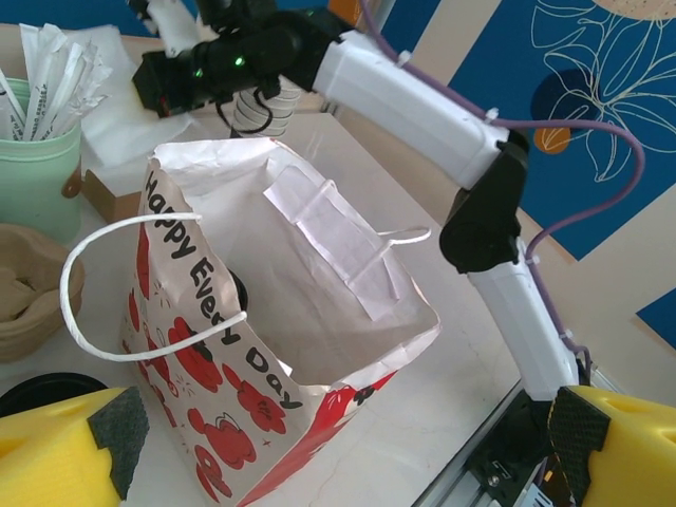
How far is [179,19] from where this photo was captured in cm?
44.6

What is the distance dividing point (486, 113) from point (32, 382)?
0.46 m

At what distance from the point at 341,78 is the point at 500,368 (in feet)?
1.70

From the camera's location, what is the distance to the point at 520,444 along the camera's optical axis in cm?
54.0

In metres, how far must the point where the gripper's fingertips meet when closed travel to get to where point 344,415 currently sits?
0.20

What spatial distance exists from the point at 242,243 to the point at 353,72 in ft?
0.64

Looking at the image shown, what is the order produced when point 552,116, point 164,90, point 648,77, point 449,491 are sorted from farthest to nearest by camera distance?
point 552,116
point 648,77
point 449,491
point 164,90

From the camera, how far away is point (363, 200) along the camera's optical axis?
2.701 feet

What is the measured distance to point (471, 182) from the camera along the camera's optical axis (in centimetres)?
37.9

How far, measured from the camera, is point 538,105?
2.416ft

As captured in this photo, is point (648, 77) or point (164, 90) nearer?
point (164, 90)

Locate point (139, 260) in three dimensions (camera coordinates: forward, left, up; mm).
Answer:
(310, 149, -6)

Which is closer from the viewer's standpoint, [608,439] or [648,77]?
[608,439]

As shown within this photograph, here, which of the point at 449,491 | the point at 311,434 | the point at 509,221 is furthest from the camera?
the point at 449,491

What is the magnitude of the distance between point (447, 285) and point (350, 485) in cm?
40.6

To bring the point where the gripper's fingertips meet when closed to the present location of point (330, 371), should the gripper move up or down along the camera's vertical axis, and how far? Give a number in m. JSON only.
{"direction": "down", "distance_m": 0.075}

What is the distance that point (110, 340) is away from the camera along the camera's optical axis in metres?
0.44

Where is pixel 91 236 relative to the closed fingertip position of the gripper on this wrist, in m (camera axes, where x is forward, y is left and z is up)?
(0.137, 0.140, 0.044)

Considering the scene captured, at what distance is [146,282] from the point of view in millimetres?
299

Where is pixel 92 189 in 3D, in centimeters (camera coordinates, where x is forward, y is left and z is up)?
(52.9, 31.6, 8.1)

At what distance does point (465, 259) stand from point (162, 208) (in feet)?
0.91

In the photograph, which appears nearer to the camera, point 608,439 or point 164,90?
point 608,439

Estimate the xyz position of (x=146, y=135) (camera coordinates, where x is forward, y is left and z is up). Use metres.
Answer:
(0.539, 0.251, 0.153)

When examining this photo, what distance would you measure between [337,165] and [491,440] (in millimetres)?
576

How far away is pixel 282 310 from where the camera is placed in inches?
16.27

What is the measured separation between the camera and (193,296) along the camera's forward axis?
252 mm

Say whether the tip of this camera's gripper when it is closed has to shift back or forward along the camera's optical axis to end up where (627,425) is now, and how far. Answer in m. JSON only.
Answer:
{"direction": "back", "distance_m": 0.024}
